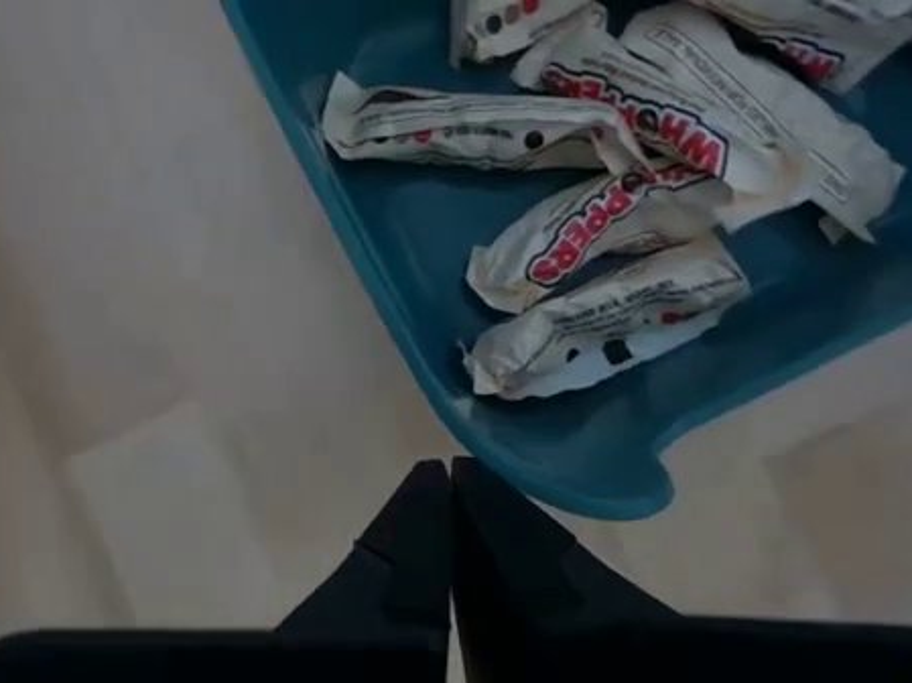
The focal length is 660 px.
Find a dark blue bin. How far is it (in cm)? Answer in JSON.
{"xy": [573, 446], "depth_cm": 16.3}
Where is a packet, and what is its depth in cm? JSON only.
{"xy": [644, 307], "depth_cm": 16.8}
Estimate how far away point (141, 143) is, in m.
0.192
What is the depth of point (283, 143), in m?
0.191
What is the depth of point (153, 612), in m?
0.189
